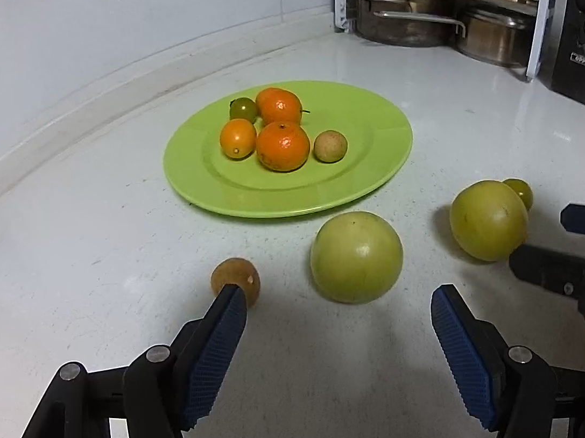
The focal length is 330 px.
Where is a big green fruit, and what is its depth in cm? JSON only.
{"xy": [356, 257], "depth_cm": 15.8}
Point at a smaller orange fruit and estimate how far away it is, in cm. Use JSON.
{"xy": [239, 133], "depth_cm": 26.0}
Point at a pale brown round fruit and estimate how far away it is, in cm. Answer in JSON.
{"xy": [235, 271], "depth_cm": 16.8}
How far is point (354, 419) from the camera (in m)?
0.13
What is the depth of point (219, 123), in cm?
31.3
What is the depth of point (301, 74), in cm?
44.0
